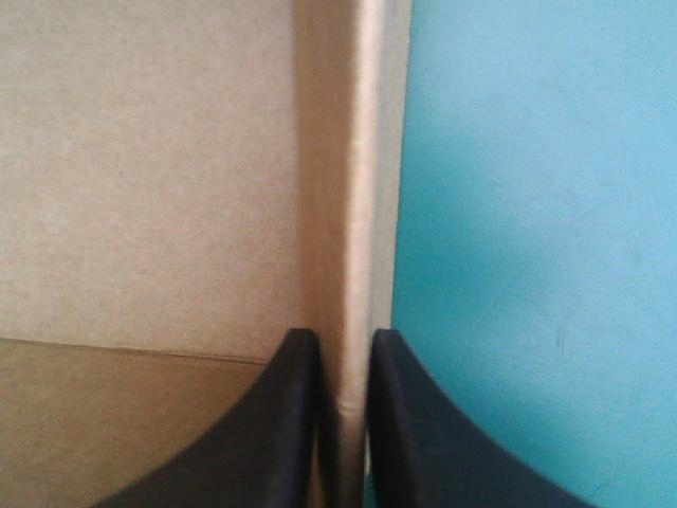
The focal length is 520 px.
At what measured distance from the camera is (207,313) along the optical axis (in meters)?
0.19

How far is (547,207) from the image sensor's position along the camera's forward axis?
175 mm

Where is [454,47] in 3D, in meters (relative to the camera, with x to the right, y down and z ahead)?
(0.038, -0.060, 0.173)

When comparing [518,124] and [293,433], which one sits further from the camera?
[518,124]

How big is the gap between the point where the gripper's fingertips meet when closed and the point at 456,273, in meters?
0.07

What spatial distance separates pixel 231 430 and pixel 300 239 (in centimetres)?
11.3

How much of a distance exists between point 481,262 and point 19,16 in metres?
0.18

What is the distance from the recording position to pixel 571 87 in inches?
6.62

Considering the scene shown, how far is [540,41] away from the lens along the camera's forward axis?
0.17 m

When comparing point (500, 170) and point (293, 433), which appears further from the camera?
point (500, 170)

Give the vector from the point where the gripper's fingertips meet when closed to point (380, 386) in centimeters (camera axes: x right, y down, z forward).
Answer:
(0.7, -0.3, -2.4)

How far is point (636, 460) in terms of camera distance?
0.18 m

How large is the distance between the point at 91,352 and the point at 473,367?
14.0 cm

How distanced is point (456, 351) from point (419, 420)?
111mm

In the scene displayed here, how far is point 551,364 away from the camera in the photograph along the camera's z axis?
0.598ft

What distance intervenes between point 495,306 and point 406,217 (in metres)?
0.04

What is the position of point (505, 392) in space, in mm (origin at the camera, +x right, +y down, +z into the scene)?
(59, 58, 187)

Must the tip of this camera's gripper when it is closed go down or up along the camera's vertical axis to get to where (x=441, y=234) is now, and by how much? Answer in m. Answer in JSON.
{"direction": "up", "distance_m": 0.030}

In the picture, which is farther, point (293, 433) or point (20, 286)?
point (20, 286)

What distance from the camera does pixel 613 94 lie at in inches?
6.55

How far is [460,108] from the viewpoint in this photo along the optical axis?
0.17 meters

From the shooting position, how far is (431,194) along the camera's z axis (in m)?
0.18

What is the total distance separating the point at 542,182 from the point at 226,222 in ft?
0.36

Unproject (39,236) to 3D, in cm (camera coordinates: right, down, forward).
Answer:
(-11.2, 0.3, 19.8)

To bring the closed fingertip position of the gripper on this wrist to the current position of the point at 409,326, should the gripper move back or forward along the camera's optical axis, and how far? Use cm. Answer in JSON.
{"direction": "forward", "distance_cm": 6.7}
